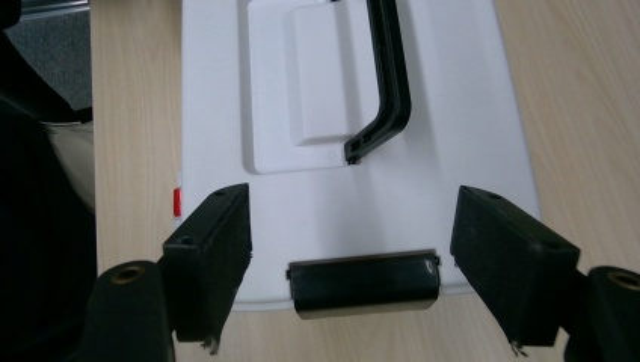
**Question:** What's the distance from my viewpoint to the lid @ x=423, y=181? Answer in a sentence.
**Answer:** The distance between the lens and the lid @ x=423, y=181 is 16.0 centimetres.

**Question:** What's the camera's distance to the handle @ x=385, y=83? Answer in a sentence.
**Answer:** In camera coordinates, the handle @ x=385, y=83 has a depth of 13.3 centimetres.

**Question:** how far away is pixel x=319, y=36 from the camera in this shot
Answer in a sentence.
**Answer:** In this image, the depth of pixel x=319, y=36 is roughly 18.0 centimetres.

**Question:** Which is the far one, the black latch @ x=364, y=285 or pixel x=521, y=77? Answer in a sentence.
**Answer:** Of the pair the black latch @ x=364, y=285 and pixel x=521, y=77, the one farther out is pixel x=521, y=77.

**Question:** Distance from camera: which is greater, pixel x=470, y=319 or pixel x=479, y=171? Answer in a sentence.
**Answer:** Of pixel x=470, y=319 and pixel x=479, y=171, the camera is farther from pixel x=470, y=319.

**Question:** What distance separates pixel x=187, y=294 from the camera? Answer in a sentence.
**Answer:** In this image, the depth of pixel x=187, y=294 is roughly 6.8 centimetres.

